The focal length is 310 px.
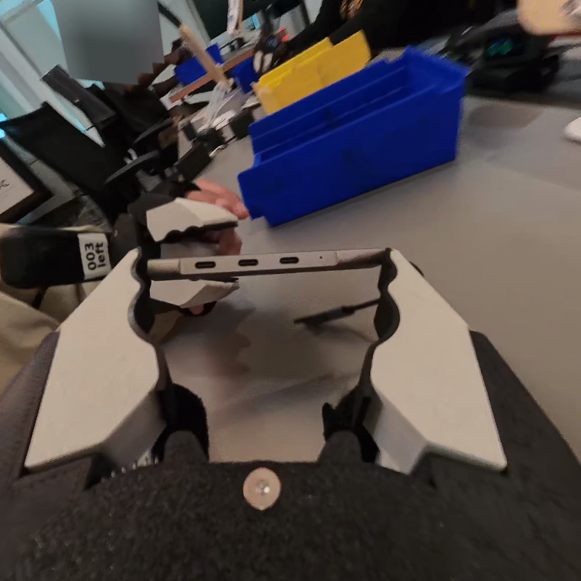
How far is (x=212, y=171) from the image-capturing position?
81.5cm

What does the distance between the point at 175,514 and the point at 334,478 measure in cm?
2.5

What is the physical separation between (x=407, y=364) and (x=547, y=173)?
0.38 metres

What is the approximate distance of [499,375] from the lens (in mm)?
78

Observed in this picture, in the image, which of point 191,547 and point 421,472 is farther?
point 421,472

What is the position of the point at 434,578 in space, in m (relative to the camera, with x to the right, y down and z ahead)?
(0.019, 0.038, 0.044)

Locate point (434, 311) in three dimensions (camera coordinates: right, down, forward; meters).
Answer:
(0.042, 0.006, 0.096)

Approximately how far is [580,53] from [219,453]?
715 millimetres

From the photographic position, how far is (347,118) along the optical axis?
20.84 inches

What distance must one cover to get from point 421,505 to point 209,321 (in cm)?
35.2

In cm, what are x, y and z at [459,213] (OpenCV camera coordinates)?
(18.0, -8.7, 34.5)

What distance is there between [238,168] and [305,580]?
786mm

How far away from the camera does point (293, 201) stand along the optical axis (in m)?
0.43

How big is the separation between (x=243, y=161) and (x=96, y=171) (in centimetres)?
87.5

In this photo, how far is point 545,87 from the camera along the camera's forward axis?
1.456 ft

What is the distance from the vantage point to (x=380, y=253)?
0.437ft

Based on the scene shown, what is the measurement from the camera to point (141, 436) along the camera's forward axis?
67 millimetres

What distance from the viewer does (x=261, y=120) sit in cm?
53.6

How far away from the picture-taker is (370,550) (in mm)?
46
